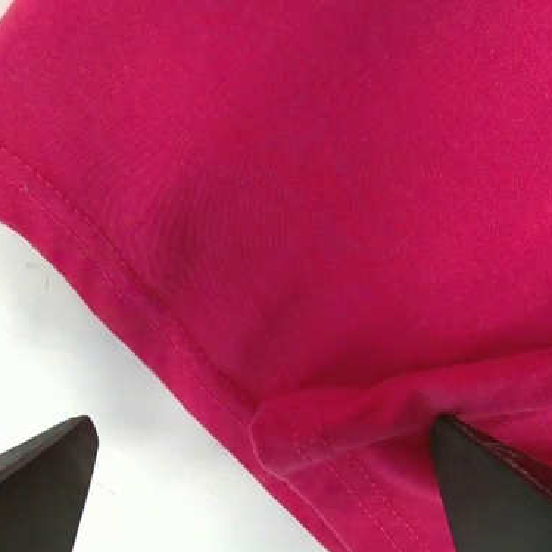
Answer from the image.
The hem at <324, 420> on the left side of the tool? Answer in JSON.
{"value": false}

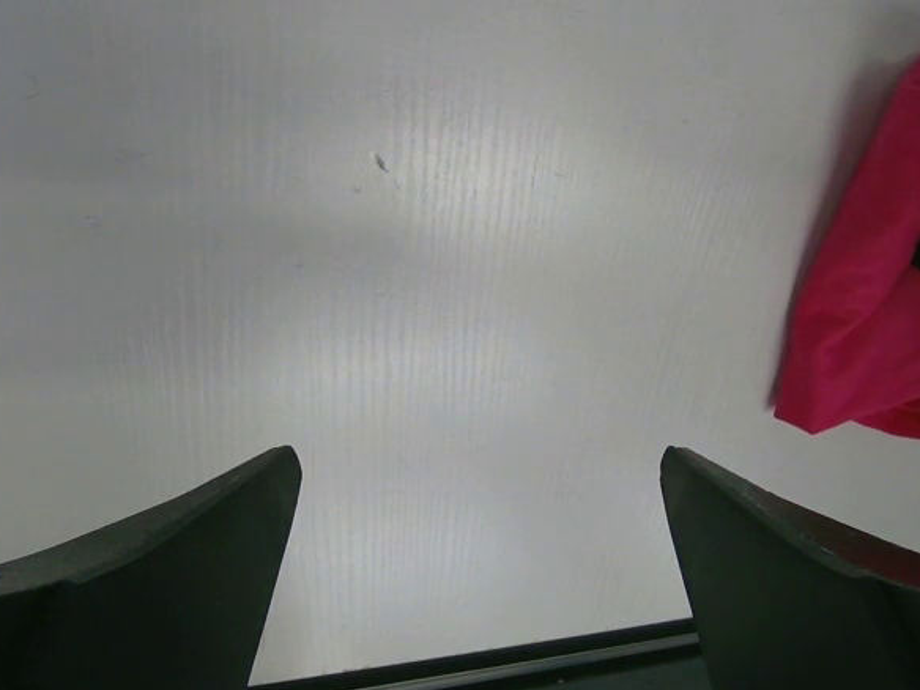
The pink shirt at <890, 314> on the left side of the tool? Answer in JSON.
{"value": false}

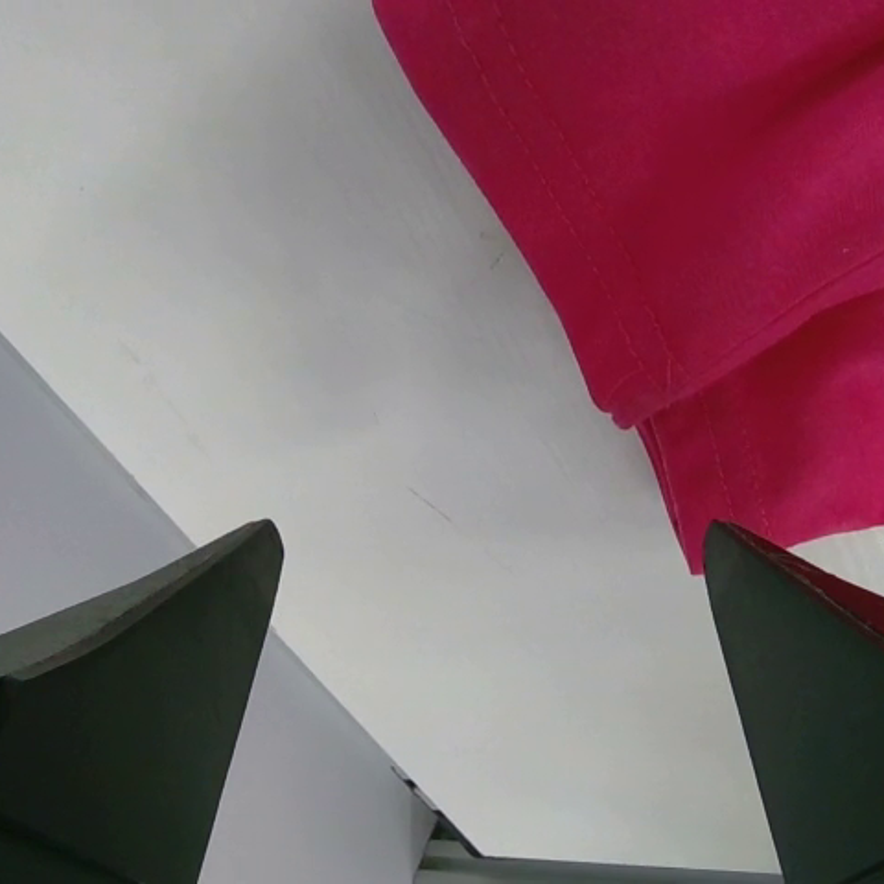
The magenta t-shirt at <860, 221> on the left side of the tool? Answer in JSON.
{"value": false}

